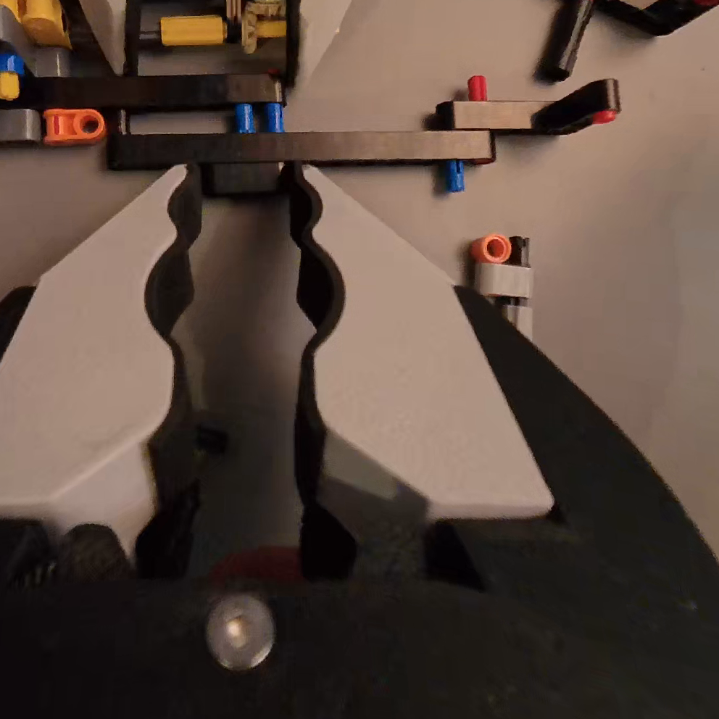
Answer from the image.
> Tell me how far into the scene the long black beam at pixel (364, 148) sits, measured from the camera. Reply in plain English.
About 14.7 cm.
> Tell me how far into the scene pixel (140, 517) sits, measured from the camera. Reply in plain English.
About 7.4 cm.
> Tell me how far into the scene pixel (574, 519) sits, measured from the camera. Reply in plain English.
About 7.3 cm.
